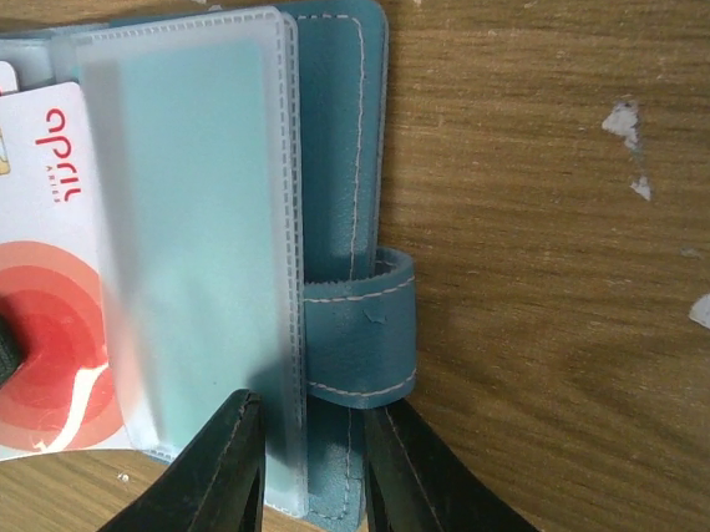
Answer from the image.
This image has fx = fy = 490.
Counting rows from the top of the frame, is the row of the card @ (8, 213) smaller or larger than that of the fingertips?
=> The row number is smaller for the card @ (8, 213).
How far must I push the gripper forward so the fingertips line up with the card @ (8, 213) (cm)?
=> Along the tool axis, the card @ (8, 213) sits beyond the tool tip by 3.1 centimeters.
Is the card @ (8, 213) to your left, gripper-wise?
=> Yes.
